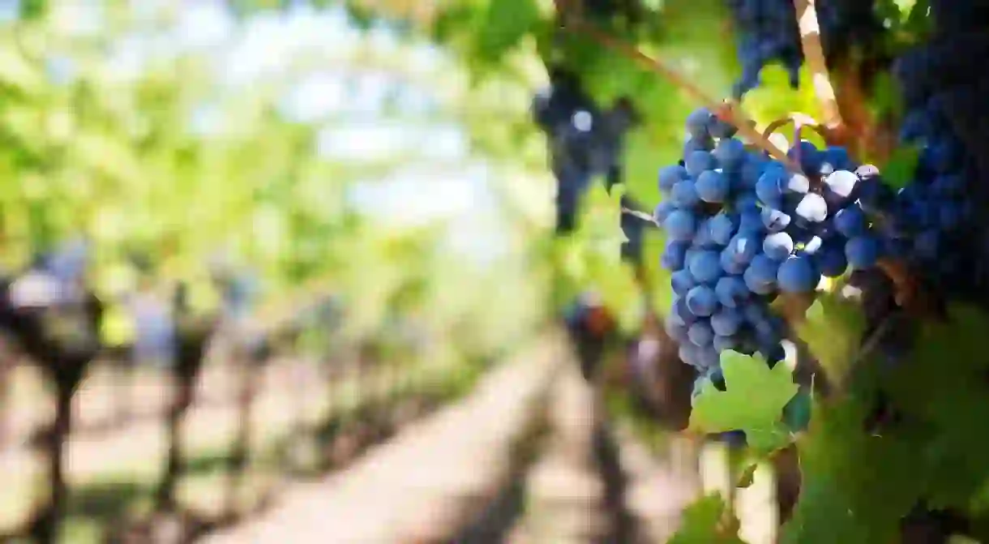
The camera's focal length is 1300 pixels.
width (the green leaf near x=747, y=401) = 4 centimetres
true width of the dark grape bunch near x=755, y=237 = 9 centimetres
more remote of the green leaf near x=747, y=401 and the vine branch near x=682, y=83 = The vine branch
